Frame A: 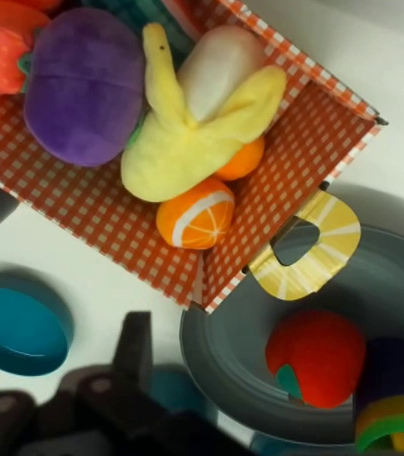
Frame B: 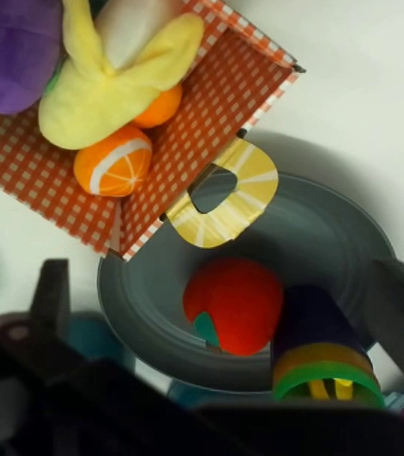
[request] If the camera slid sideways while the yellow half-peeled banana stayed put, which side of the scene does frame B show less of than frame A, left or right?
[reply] left
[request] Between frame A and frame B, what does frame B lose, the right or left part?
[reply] left
